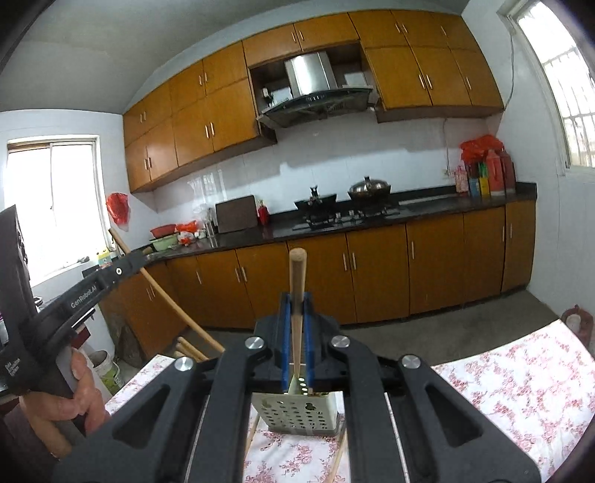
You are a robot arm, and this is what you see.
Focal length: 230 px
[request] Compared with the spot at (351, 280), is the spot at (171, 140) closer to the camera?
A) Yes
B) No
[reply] B
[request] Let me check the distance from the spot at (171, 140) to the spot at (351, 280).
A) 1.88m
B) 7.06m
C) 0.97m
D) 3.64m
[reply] A
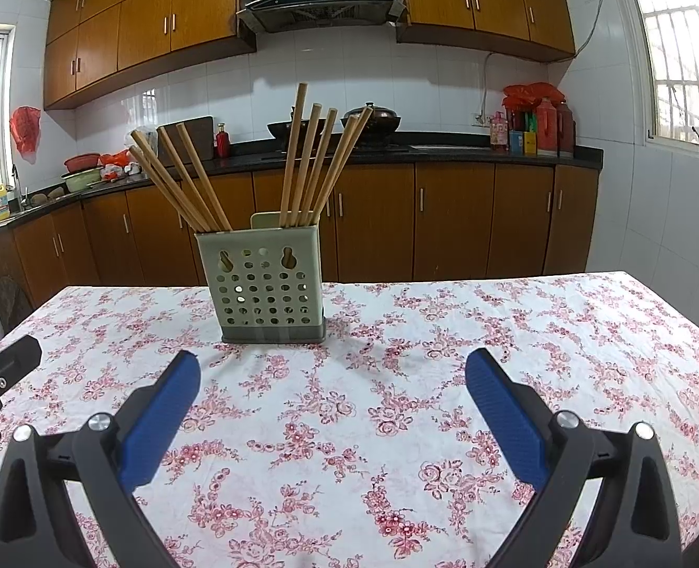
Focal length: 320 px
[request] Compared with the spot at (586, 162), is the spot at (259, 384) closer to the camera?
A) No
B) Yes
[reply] B
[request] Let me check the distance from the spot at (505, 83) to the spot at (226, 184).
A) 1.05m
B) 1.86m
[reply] B
